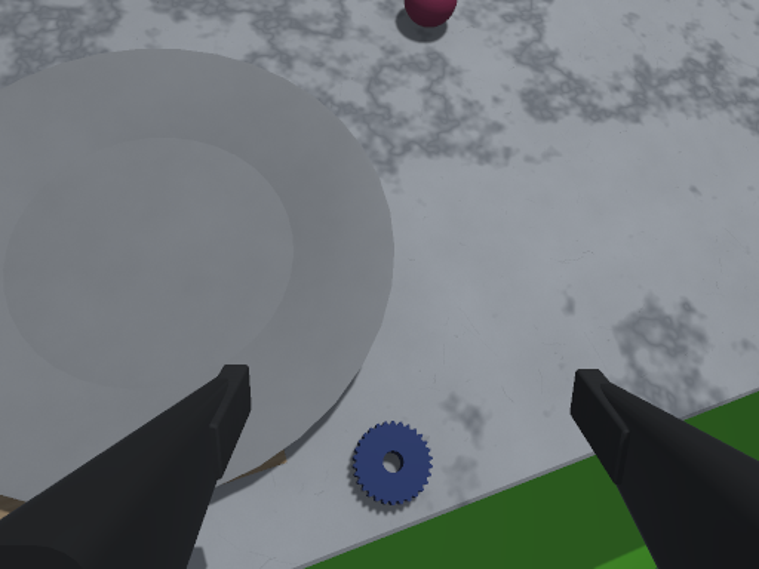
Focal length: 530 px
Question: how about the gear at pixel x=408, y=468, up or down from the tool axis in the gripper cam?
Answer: Down.

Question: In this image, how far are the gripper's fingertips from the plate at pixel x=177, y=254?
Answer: 19.4 cm.

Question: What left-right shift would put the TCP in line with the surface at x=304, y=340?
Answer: Left 4.7 cm.

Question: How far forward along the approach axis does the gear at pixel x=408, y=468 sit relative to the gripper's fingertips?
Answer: 8.6 cm.

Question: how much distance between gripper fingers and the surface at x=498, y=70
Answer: 29.9 cm.

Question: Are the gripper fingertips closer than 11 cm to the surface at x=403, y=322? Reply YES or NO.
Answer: NO.

